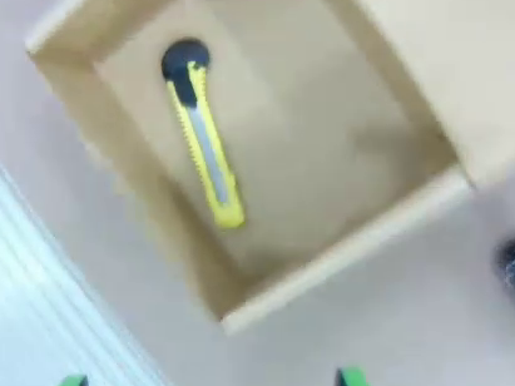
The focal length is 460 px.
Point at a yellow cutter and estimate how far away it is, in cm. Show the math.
Location: (206, 152)
Endpoints: (180, 40), (223, 227)
Apparent span = sqrt((223 - 180)**2 + (227 - 40)**2) = 192 px
True span ~ 14.8 cm
Distance from the camera = focal length * true span / apparent span = 460 * 14.8 / 192 = 35.5 cm
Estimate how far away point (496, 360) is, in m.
0.327
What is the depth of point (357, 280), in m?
0.343
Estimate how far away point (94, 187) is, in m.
0.379
